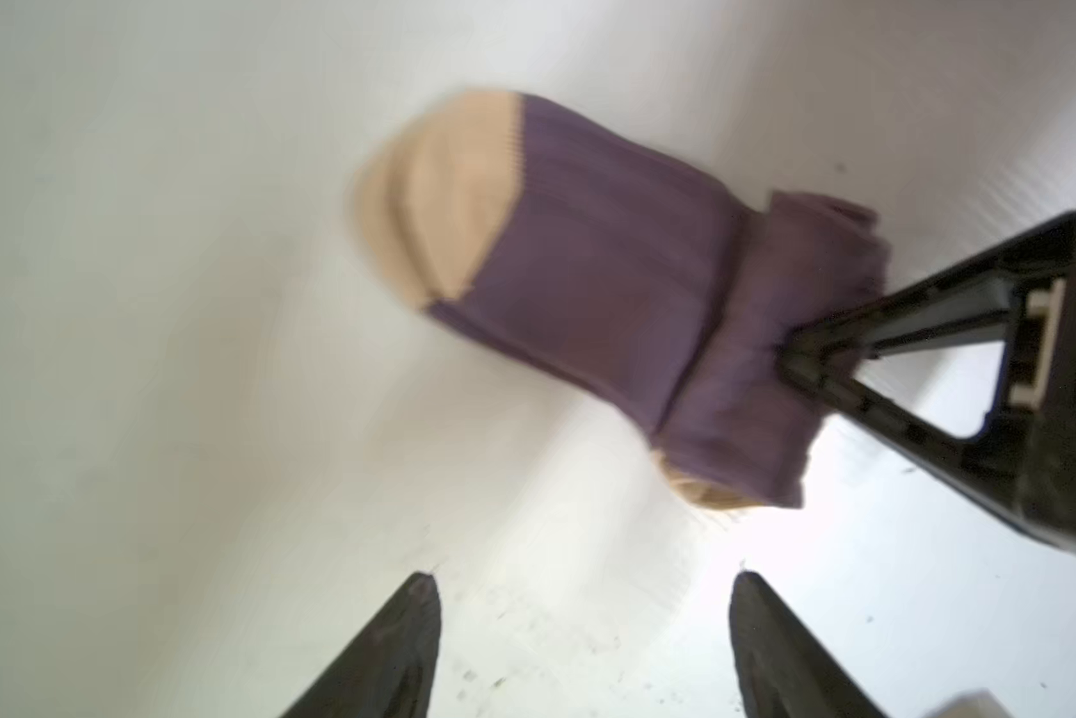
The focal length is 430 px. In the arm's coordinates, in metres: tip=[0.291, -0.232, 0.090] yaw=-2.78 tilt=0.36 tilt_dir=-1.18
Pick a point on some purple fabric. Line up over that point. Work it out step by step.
Purple fabric: at (739, 432)
Spot straight below the gripper: (585, 455)
Gap right in the image ≈ 0.056 m
Gap up in the image ≈ 0.016 m
Image right, in the arm's axes = (cos(yaw), sin(yaw)) = (cos(-2.78), sin(-2.78)) = (-0.935, -0.354)
Image up, in the arm's axes = (-sin(yaw), cos(yaw)) = (0.354, -0.935)
Move = gap right × image right + gap up × image up = 0.056 × (-0.935, -0.354) + 0.016 × (0.354, -0.935) = (-0.047, -0.035) m
Target = tip + move = (0.291, -0.232) + (-0.047, -0.035) = (0.244, -0.267) m
Length of the move = √((-0.047)² + (-0.035)²) = 0.059 m
Lined up before the move (within 0.02 m)? 0.059 ≥ 0.02, so no
